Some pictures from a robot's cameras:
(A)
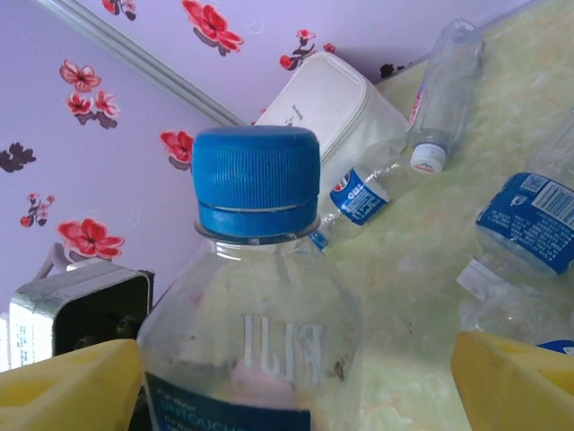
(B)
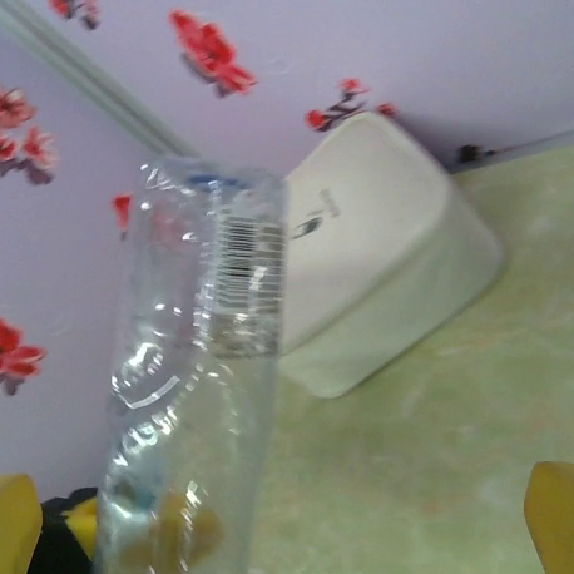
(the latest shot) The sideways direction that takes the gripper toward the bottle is left.
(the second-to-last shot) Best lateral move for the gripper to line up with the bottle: right.
